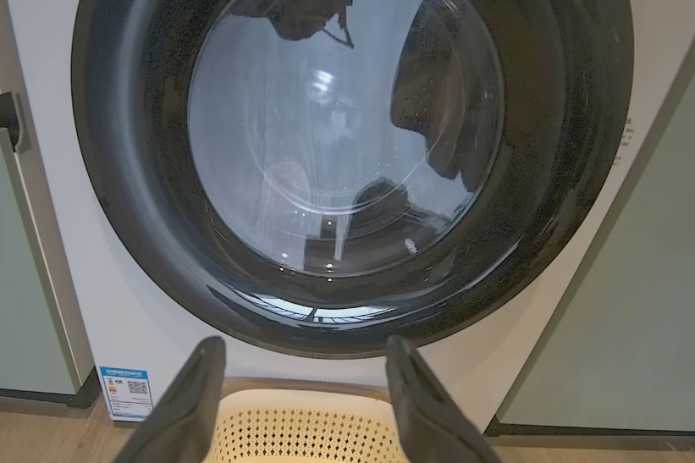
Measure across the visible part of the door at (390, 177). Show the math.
Actual size ≈ 46.8 cm
Edge pixels: (90, 177), (606, 177)
Size in pixels = 606 - 90 = 516 px
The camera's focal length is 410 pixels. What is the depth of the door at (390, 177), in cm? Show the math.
Distance from the camera = focal length · actual size / size in pixels = 410 · 46.8 / 516 = 37.2 cm
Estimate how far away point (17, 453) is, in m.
0.616
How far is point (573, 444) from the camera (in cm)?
70.6
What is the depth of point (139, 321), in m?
0.521
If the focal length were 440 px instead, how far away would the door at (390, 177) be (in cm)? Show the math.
Distance from the camera = focal length · actual size / size in pixels = 440 · 46.8 / 516 = 39.9 cm
